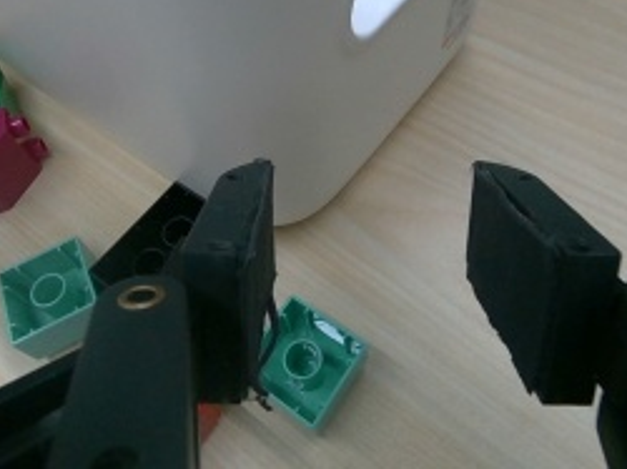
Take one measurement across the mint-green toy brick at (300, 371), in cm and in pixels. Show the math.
Real size ≈ 3.1 cm
Edges: (279, 404), (332, 322)
Apparent size = √((332 − 279)² + (404 − 322)²) = 98 px
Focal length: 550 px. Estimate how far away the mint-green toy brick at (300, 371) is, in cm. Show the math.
Depth = focal length × real size ÷ apparent size = 550 × 3.1 ÷ 98 = 17.4 cm
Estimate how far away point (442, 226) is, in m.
0.225
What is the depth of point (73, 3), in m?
0.149
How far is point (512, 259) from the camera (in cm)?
8.1
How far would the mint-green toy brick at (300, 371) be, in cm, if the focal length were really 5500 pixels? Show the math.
Depth = focal length × real size ÷ apparent size = 5500 × 3.1 ÷ 98 = 174.0 cm
